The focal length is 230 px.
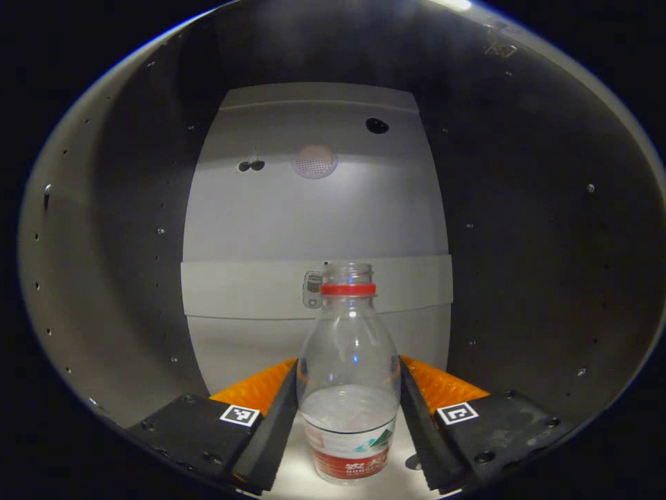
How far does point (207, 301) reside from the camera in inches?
9.43

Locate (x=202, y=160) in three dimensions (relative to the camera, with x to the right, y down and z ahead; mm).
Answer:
(-194, -148, 261)

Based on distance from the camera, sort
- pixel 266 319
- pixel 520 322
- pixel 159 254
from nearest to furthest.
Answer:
pixel 520 322, pixel 159 254, pixel 266 319

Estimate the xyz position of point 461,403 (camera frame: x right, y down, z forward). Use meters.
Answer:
(0.056, 0.079, 0.063)

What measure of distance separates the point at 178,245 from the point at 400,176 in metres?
0.313

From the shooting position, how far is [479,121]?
0.582 ft

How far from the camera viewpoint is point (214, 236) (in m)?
0.254

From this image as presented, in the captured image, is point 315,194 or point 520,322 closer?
point 520,322

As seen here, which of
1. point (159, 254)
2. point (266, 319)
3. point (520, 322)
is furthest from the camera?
point (266, 319)

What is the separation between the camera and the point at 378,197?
27.8 centimetres

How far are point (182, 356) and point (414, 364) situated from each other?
0.258m

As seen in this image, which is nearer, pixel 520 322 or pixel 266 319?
pixel 520 322

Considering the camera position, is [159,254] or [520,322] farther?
[159,254]

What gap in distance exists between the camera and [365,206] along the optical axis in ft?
0.903

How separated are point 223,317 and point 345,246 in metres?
0.183

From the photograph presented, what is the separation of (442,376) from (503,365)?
0.495ft

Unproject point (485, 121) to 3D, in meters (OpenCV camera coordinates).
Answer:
(0.173, -0.170, 0.168)

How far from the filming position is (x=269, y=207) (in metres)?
0.264

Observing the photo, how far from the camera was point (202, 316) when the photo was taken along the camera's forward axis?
9.36 inches

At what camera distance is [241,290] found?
9.71 inches

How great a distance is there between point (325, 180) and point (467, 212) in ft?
0.621

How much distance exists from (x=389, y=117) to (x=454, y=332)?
1.296 feet

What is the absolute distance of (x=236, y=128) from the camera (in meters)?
0.270
